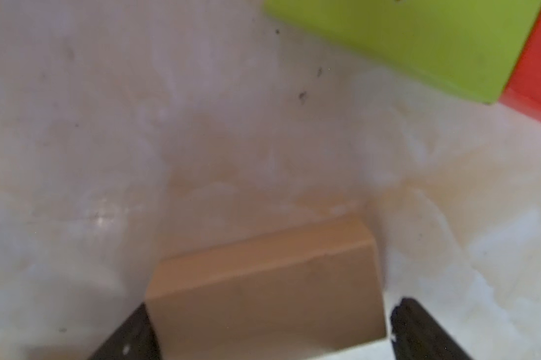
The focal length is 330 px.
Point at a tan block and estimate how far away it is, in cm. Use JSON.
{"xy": [263, 303], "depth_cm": 8.4}
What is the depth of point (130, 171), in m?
0.089
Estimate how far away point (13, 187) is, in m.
0.087
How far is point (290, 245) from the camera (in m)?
0.089
